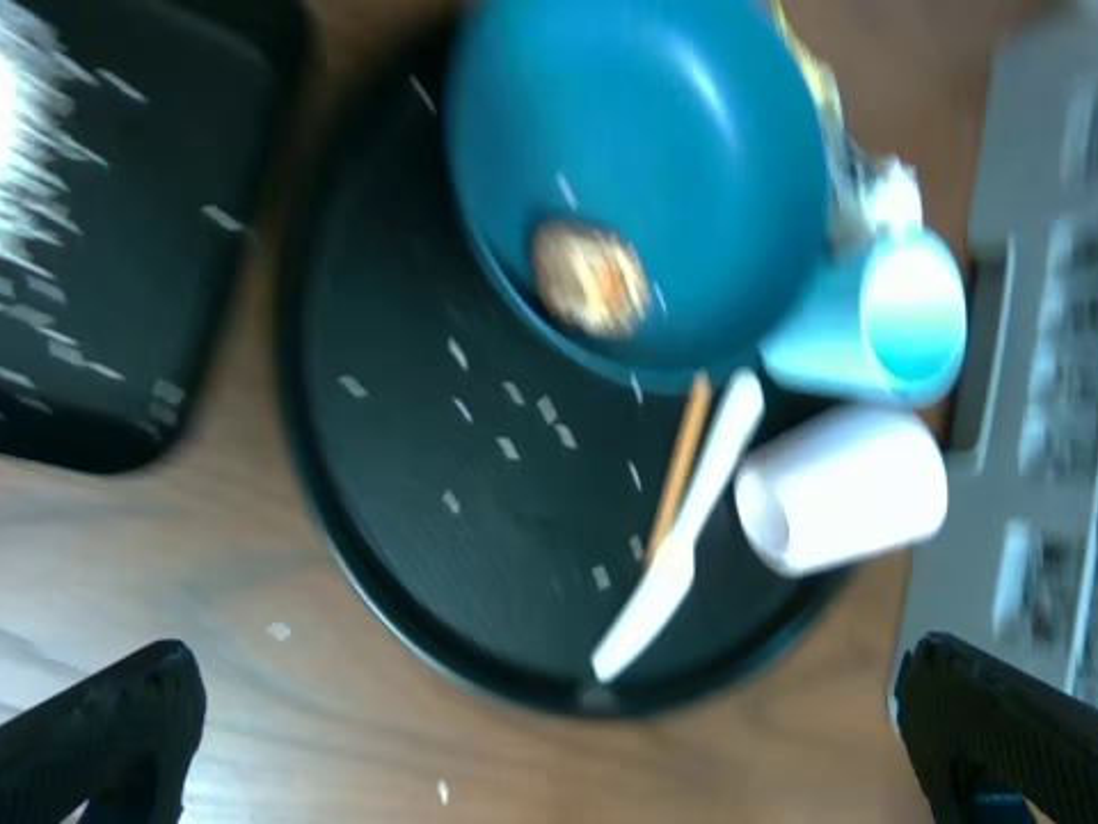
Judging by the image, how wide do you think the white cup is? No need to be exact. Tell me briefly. The white cup measures 104 millimeters across.
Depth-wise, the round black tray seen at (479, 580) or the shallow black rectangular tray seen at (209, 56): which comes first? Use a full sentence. From the camera's viewpoint, the closer of the round black tray seen at (479, 580) and the shallow black rectangular tray seen at (209, 56) is the shallow black rectangular tray.
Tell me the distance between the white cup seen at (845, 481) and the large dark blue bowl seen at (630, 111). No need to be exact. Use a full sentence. The distance separating the white cup seen at (845, 481) and the large dark blue bowl seen at (630, 111) is roughly 212 millimeters.
